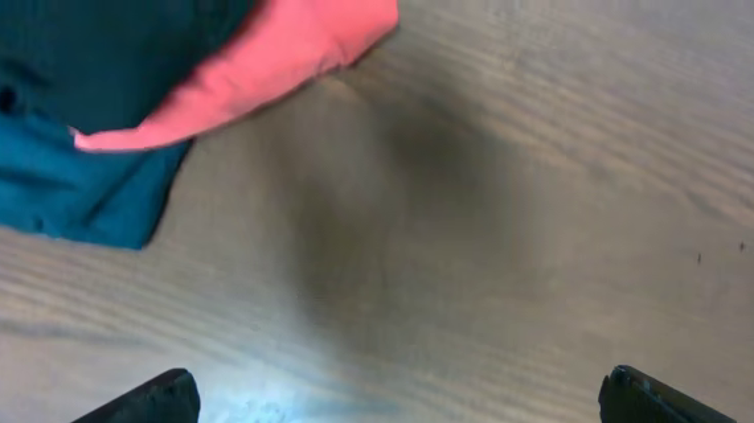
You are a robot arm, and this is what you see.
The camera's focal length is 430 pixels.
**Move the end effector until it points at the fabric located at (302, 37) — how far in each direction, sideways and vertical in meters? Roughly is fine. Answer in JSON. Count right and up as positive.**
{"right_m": -0.05, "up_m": 0.07}

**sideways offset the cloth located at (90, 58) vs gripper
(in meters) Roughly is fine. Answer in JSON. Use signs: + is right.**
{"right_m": -0.13}

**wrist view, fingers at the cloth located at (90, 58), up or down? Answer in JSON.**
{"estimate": "up"}

